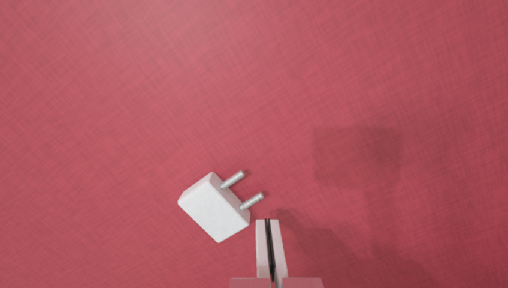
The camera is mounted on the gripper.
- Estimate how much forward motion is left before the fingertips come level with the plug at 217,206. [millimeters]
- 10 mm in the pointing direction.
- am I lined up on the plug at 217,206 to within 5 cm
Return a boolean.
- true
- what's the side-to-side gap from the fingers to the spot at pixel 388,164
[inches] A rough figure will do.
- That's 3 in to the right.
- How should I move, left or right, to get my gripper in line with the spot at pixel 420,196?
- For the spot at pixel 420,196, it's right.
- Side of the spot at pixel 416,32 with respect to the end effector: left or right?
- Right!
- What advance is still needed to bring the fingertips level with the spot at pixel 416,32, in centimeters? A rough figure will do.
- That'd be 2 cm.
